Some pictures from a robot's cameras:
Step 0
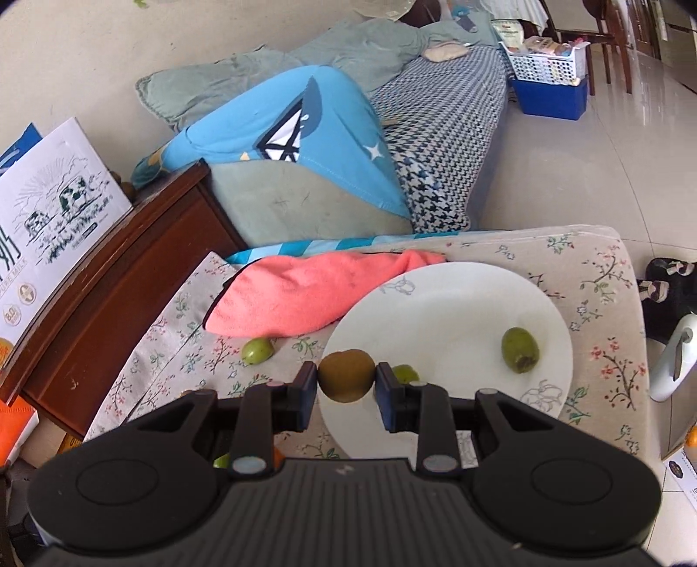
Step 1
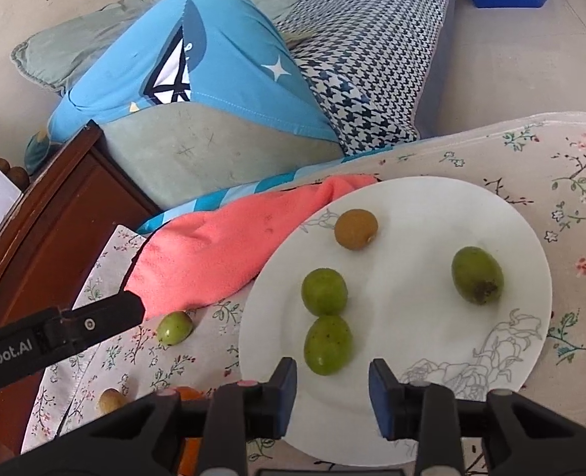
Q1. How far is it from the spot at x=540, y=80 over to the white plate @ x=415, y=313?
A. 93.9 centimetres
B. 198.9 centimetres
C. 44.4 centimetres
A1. A

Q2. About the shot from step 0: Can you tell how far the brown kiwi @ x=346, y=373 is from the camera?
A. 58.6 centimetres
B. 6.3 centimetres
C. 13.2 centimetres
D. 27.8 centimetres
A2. C

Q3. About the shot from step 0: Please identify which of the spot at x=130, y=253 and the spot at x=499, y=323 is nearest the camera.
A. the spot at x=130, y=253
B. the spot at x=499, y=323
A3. B

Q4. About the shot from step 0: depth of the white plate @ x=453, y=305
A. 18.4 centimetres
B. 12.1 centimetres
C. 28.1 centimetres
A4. C

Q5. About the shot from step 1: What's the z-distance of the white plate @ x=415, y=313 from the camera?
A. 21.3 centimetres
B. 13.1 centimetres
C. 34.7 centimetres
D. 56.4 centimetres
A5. A

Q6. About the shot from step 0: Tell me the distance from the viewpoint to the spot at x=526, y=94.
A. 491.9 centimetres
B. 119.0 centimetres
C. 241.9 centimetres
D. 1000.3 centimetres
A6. B

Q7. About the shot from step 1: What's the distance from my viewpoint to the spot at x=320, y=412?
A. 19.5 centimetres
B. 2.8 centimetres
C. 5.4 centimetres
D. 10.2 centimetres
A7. A

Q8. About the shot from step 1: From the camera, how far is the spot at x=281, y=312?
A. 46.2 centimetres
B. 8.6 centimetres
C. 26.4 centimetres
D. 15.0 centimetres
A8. C

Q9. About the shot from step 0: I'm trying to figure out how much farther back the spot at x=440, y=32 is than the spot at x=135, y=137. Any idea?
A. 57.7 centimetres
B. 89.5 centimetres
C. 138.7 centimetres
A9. A

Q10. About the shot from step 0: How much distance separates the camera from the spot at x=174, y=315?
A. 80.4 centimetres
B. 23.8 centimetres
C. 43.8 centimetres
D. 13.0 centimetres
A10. C

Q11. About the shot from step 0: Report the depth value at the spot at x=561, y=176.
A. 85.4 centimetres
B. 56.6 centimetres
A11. A

